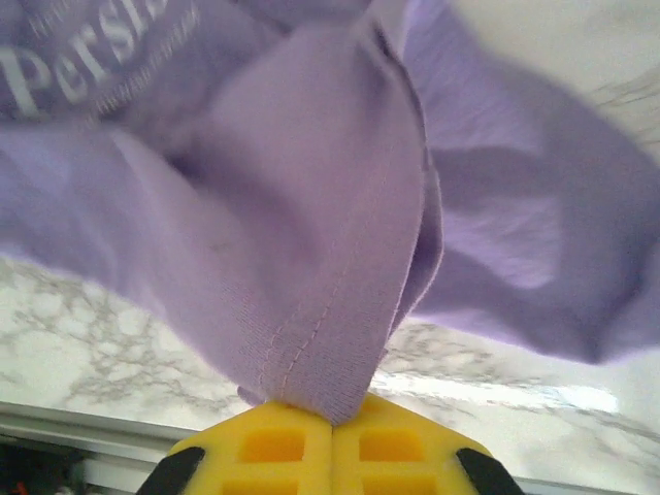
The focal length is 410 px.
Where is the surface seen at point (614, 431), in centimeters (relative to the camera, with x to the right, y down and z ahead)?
(15.3, 9.7, 21.6)

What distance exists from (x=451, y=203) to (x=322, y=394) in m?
0.175

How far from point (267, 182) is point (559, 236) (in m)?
0.170

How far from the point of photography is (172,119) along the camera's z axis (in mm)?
278

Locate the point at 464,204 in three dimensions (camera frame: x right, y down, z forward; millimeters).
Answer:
(76, -26, 229)

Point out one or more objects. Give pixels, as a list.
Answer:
- stitched hem (330, 351)

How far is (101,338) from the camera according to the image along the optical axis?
1.094 feet

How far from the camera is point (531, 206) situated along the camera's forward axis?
8.73 inches

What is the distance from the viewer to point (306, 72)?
0.237 meters

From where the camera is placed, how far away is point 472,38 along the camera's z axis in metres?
0.225

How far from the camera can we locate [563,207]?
0.716 feet

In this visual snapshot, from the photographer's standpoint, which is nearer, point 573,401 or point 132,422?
point 573,401

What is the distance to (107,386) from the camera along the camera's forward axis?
13.17 inches

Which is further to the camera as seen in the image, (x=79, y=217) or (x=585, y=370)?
(x=79, y=217)

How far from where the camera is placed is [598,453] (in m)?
0.219

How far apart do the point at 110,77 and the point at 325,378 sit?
30.1 cm

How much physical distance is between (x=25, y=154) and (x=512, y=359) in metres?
0.322
